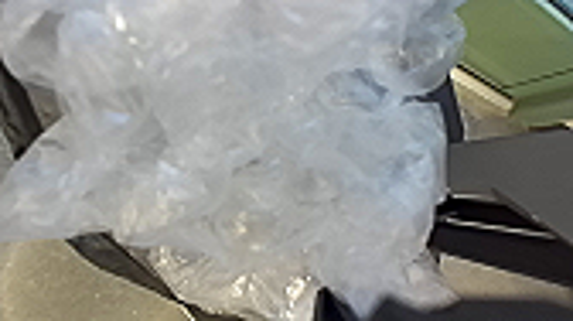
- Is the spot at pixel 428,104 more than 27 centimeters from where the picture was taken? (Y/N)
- N.
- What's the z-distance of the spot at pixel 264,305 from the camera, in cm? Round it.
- Estimated at 16 centimeters.
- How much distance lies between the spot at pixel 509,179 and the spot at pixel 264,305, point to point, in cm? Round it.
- I'd say 14 centimeters.
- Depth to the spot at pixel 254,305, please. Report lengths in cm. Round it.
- The spot at pixel 254,305 sits about 16 centimeters away.
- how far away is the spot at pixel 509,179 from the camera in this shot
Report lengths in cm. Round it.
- The depth is 15 centimeters.
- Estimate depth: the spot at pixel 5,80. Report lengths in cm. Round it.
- Depth: 16 centimeters.
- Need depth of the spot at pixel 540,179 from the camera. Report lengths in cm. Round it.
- Approximately 14 centimeters.
